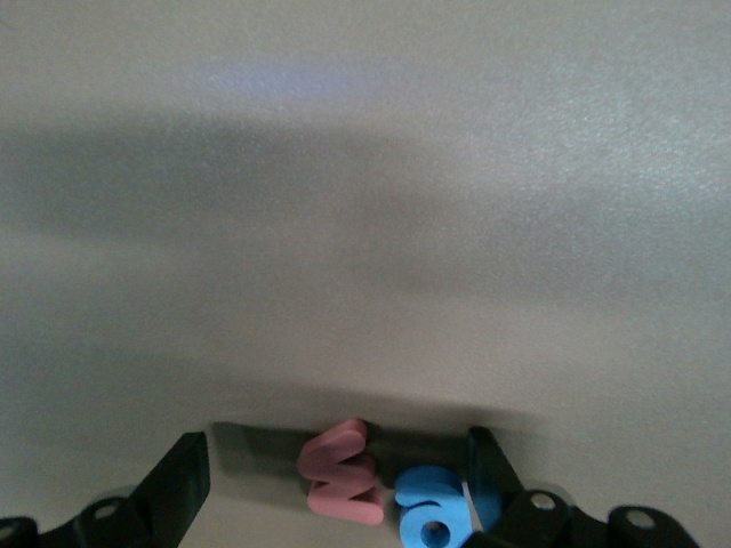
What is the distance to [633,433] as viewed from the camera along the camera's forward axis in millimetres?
138

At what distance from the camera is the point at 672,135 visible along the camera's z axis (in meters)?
0.117

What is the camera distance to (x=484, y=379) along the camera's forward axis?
0.454 feet

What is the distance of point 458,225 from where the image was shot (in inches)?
5.04

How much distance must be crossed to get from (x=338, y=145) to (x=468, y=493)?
12.1cm

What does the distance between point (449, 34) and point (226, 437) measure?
5.67 inches

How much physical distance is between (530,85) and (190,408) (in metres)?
0.146

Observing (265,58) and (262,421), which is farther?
(262,421)

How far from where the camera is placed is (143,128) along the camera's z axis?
130 mm

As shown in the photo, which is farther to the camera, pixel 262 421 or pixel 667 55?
pixel 262 421

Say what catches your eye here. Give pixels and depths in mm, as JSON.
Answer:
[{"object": "light blue letter", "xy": [433, 520], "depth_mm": 143}, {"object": "pink-red letter", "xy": [342, 484], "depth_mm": 144}]

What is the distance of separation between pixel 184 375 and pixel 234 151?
7.6 centimetres

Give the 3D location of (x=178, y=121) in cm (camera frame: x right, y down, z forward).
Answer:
(-5.5, -4.5, 12.9)

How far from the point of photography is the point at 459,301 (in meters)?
0.133

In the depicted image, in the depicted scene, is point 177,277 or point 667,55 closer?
point 667,55

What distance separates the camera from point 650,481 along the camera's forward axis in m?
0.141

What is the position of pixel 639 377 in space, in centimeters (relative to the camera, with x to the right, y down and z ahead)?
(8.3, 3.1, 13.4)

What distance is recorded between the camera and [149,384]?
0.494 feet
